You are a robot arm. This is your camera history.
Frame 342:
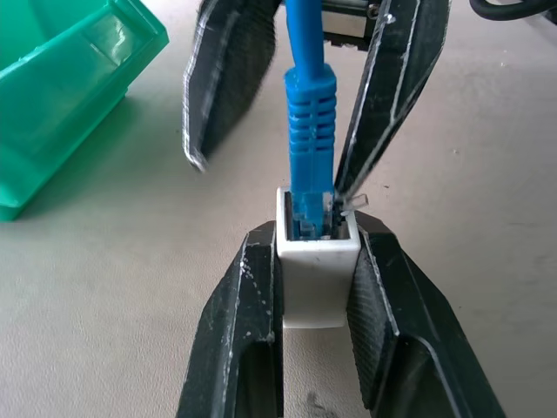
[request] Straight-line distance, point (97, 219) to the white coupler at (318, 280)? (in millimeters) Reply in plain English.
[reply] The white coupler at (318, 280) lies at a distance from point (97, 219) of about 84 millimeters.
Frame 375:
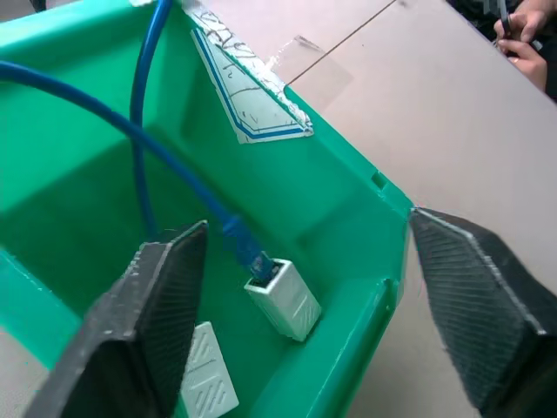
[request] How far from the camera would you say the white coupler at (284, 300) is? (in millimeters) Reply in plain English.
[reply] Seen from the camera, the white coupler at (284, 300) lies at a depth of 163 millimeters.
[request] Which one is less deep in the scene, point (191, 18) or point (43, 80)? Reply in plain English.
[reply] Of point (191, 18) and point (43, 80), the lower depth value goes to point (43, 80).
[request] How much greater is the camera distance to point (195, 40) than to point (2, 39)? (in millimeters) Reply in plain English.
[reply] Compared with point (2, 39), point (195, 40) is farther from the lens by 34 millimeters.
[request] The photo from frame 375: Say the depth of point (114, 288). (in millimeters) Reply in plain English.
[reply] The estimated depth of point (114, 288) from the camera is 63 millimeters.
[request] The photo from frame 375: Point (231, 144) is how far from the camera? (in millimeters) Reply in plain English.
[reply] Point (231, 144) lies at roughly 168 millimeters from the camera.
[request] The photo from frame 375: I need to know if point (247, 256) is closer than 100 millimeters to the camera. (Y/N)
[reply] N
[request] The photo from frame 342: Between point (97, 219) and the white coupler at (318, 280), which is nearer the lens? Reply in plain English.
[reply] Between the white coupler at (318, 280) and point (97, 219), the lens is nearest to the white coupler at (318, 280).
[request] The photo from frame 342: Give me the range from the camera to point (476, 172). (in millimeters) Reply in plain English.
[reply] The distance between the camera and point (476, 172) comes out to 130 millimeters.
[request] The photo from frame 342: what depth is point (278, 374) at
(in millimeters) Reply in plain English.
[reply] The z-distance from the camera to point (278, 374) is 61 millimeters.
